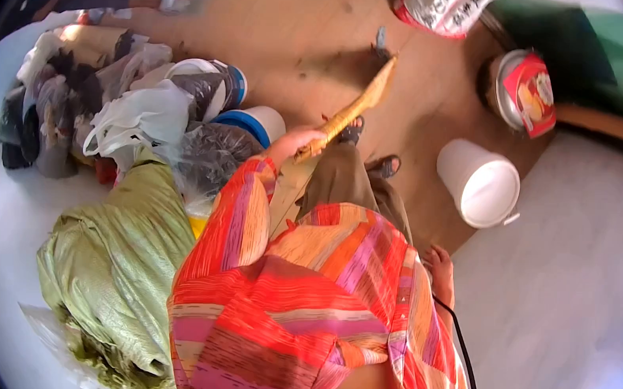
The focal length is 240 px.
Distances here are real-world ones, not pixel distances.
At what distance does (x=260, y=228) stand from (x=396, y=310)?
0.171 meters

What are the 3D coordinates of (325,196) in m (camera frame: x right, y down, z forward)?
(0.031, 0.005, 0.540)

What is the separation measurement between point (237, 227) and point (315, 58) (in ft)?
3.579

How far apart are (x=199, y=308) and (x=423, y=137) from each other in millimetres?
1273

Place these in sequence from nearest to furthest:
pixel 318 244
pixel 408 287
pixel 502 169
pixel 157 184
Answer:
pixel 318 244 < pixel 408 287 < pixel 157 184 < pixel 502 169

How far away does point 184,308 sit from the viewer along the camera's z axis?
5.25 inches

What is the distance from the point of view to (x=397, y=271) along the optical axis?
0.312 meters

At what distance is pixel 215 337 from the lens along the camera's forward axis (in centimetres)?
12.0

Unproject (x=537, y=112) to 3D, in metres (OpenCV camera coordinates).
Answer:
(1.010, -0.387, 0.690)

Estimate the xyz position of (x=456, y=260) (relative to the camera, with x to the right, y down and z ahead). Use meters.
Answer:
(0.943, 0.429, 1.342)

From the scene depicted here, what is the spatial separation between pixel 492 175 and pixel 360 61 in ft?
2.598

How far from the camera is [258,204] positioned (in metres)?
0.289

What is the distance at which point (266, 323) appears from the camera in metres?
0.138

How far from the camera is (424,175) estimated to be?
124.7 cm

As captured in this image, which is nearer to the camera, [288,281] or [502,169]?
[288,281]

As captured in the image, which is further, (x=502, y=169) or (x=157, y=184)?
(x=502, y=169)

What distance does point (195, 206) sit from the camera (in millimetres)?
702

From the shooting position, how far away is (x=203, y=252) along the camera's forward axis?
183 millimetres

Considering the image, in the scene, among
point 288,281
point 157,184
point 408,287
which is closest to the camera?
point 288,281

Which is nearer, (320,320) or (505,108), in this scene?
(320,320)

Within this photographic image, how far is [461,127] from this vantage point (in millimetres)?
1118

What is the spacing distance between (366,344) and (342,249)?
113 mm

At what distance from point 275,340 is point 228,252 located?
0.084 m
